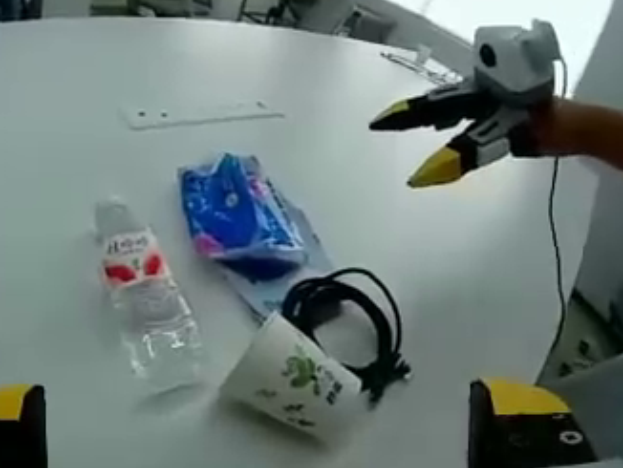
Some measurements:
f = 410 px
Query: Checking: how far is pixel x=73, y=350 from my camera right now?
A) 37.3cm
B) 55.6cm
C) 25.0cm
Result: C
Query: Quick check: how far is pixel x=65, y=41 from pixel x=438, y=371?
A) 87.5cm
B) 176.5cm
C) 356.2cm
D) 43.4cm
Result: A
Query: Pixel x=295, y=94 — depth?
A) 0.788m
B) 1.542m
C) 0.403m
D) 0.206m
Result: A
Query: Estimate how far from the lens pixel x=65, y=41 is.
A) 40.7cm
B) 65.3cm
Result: B
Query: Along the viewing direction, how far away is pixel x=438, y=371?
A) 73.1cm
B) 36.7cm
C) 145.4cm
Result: B
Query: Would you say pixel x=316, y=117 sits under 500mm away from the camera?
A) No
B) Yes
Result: A
